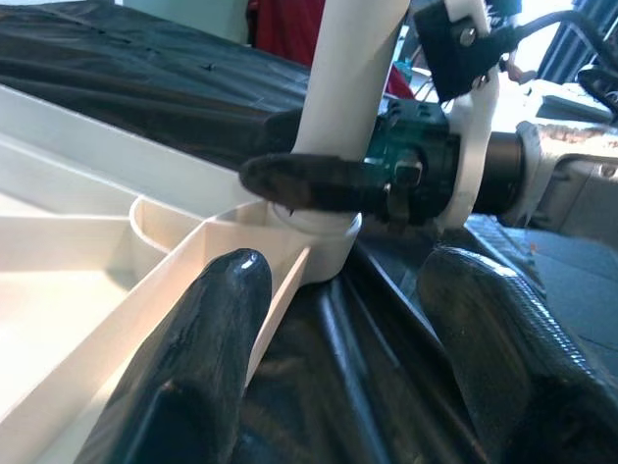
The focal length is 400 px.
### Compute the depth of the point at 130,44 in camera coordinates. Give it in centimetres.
57.3

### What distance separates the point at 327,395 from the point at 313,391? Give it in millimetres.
6

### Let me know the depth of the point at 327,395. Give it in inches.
7.0

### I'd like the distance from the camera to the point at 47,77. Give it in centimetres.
39.2

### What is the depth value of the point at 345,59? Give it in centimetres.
17.0

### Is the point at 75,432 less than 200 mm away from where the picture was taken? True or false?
true

